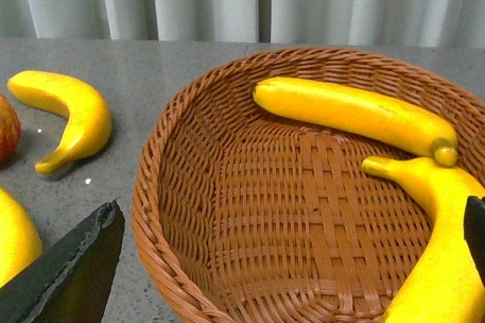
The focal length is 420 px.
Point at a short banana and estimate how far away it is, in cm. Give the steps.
Position in the image: (391, 120)
Endpoints: (258, 83), (456, 143)
Apparent size = sqrt((456 - 258)^2 + (143 - 83)^2) = 207 px
Real size: about 17.7 cm
Depth = focal length * real size / apparent size = 420 * 17.7 / 207 = 35.9 cm
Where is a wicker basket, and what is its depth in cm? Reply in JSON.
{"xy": [280, 252], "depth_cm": 27.5}
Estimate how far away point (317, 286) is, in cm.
25.2
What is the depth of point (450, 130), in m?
0.317
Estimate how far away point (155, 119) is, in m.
0.441
